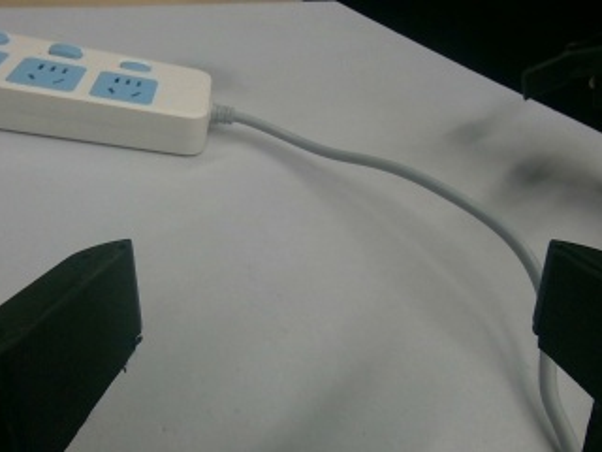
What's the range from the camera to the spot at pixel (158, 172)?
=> Approximately 246 mm.
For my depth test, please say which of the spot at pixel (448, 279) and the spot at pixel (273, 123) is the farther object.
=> The spot at pixel (273, 123).
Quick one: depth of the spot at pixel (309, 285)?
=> Approximately 212 mm.
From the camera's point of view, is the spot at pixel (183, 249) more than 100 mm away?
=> Yes.
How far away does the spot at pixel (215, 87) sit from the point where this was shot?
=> Approximately 342 mm.
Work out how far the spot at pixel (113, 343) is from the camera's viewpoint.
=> Approximately 76 mm.
